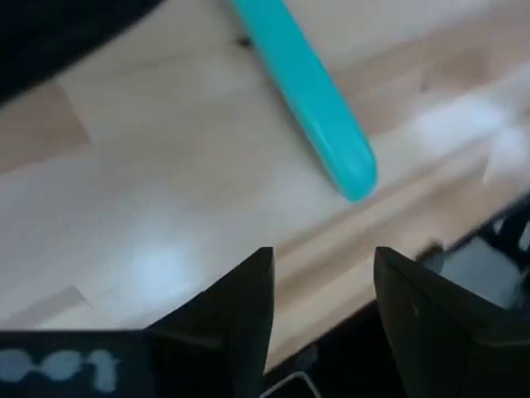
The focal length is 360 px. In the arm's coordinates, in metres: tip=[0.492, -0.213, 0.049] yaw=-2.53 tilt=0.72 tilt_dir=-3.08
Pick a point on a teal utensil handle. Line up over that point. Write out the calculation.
Teal utensil handle: at (313, 98)
Going straight down, the gripper lands at: (244, 184)
Offset right in the picture ≈ 0.024 m
Offset up in the picture ≈ 0.034 m
Picture right, in the arm's axes = (cos(yaw), sin(yaw)) = (cos(-2.53), sin(-2.53)) = (-0.819, -0.574)
Picture up, in the arm's axes = (-sin(yaw), cos(yaw)) = (0.574, -0.819)
Move = offset right × picture right + offset up × picture up = 0.024 × (-0.819, -0.574) + 0.034 × (0.574, -0.819) = (0.000, -0.042) m
Goal = tip + move = (0.492, -0.213) + (0.000, -0.042) = (0.492, -0.255) m
Distance to move = √(0.000² + (-0.042)²) = 0.042 m
Lined up before moving (within 0.02 m)? 0.042 ≥ 0.02, so no
